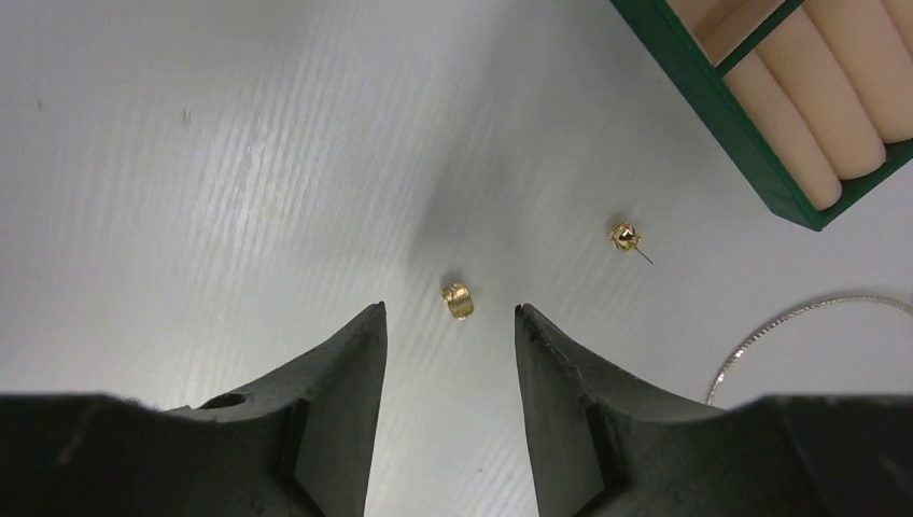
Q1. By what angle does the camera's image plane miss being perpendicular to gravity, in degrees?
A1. 23 degrees

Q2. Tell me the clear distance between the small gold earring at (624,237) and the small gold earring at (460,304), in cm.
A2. 5.6 centimetres

